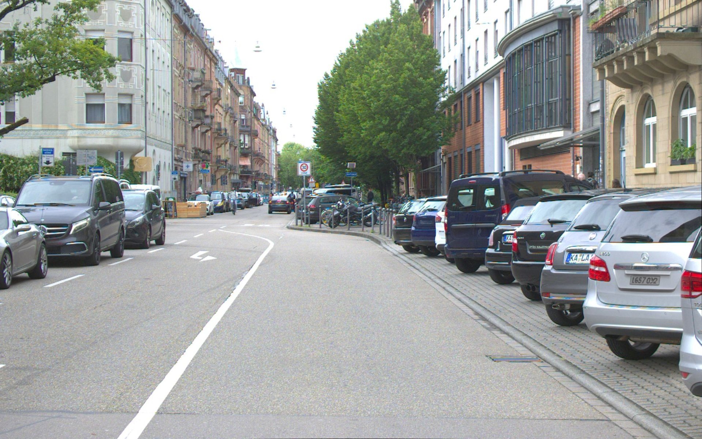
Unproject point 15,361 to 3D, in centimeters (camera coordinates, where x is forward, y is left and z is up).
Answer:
(1118, 297, -130)

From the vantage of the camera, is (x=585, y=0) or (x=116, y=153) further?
(x=116, y=153)

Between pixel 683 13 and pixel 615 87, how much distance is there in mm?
8866

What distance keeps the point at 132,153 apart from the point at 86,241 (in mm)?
35929

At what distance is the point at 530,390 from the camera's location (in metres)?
10.2

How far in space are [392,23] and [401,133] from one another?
40.7ft

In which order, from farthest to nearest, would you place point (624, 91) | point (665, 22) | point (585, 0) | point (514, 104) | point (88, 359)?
point (514, 104)
point (585, 0)
point (624, 91)
point (665, 22)
point (88, 359)

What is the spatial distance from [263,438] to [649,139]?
26.6 meters

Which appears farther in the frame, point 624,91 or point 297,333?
point 624,91

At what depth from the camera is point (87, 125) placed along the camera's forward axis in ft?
239

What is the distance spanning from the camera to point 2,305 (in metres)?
16.4

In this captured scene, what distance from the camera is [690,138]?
97.1 ft

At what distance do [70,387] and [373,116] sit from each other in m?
60.1

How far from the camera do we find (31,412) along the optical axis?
8894 millimetres

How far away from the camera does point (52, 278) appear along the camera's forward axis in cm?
2179

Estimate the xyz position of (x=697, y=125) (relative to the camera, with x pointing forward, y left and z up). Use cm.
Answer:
(2965, -826, 211)

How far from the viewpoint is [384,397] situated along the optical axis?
9637 millimetres

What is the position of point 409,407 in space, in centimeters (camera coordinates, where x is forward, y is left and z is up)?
(919, -45, -140)

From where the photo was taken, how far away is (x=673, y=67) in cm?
2918

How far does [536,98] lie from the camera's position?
46917 millimetres

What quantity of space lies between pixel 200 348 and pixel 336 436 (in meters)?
4.59

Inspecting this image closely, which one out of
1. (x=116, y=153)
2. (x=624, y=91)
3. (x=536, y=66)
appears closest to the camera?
(x=624, y=91)

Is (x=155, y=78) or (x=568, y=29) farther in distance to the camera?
(x=155, y=78)
